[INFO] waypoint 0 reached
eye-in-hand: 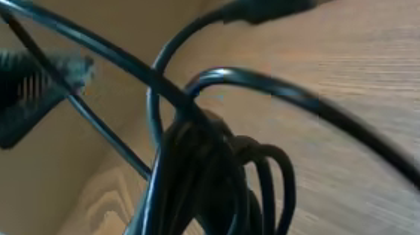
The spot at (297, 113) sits 41cm from the camera.
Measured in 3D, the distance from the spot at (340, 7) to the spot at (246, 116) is 12cm.
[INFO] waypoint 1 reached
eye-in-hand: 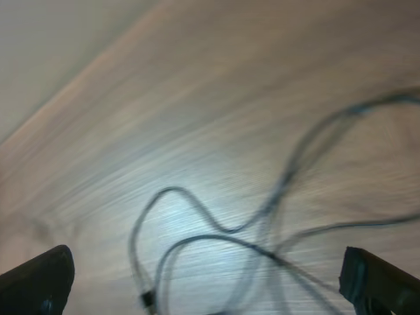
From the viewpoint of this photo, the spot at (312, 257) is 25cm away.
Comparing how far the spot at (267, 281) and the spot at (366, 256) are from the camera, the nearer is the spot at (366, 256).
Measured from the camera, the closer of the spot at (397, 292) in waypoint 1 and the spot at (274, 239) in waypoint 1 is the spot at (397, 292) in waypoint 1.
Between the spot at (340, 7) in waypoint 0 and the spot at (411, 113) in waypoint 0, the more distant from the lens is the spot at (340, 7) in waypoint 0.
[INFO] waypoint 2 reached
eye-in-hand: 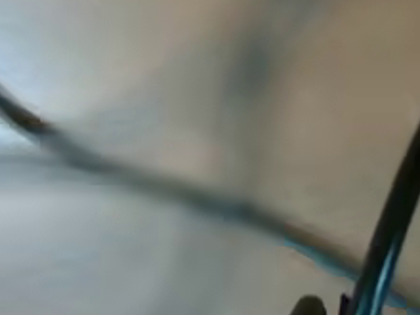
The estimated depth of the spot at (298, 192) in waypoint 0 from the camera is 35cm.
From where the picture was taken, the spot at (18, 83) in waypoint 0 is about 29cm away.
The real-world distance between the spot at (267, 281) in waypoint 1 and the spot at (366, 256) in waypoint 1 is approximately 21cm.
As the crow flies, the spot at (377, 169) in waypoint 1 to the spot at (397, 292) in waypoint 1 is 19cm.
